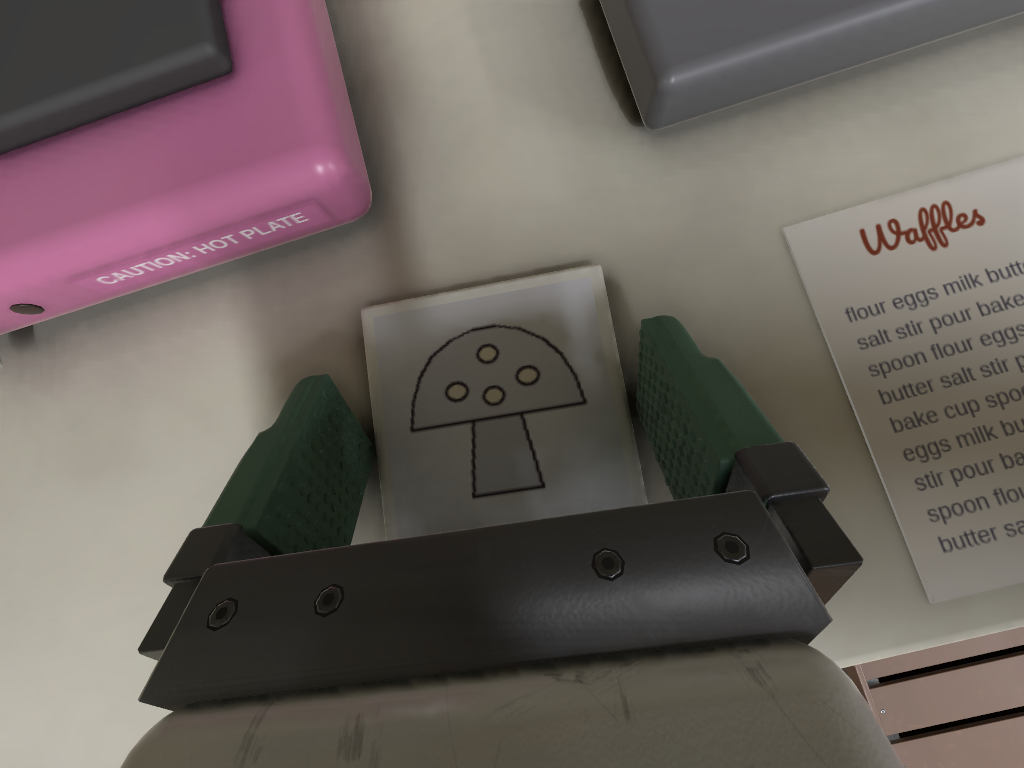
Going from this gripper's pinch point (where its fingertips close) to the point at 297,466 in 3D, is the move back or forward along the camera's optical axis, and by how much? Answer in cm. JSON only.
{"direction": "back", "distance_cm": 3.1}

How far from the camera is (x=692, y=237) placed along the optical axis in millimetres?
145

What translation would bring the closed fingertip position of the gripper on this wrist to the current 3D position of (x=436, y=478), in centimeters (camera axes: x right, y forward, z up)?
(-2.0, 0.6, -3.0)

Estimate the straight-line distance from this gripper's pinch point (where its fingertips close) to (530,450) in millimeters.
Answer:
24

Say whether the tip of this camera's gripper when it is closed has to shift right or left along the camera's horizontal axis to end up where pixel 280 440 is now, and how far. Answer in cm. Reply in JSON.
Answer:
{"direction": "left", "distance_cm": 5.3}

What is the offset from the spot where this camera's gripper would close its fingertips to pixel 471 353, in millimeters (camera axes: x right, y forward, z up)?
(-8, 10, 13)

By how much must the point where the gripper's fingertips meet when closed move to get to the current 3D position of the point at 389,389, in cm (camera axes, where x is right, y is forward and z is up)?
(-3.7, 1.1, 0.1)

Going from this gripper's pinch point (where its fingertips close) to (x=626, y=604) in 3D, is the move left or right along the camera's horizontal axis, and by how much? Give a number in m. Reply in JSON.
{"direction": "right", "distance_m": 0.022}

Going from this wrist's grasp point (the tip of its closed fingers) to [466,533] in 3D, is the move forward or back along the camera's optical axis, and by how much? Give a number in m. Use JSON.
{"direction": "back", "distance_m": 0.065}

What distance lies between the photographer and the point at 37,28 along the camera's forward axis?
0.122m

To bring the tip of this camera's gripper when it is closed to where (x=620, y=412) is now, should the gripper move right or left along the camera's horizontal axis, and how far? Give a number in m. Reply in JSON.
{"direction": "right", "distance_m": 0.043}

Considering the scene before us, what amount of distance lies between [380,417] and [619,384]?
0.277 ft

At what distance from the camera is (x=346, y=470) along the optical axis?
124 mm

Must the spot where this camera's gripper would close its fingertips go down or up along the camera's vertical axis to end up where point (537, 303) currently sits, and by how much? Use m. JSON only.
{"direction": "up", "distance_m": 0.031}

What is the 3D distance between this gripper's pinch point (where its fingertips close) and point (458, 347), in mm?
23

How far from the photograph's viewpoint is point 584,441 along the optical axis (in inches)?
5.26

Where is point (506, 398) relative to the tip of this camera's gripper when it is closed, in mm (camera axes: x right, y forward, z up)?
(5, 7, -2)

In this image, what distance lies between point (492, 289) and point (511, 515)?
0.259ft

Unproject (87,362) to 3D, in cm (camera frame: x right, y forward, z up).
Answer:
(-17.5, 16.4, 0.9)

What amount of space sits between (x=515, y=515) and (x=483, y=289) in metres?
0.080
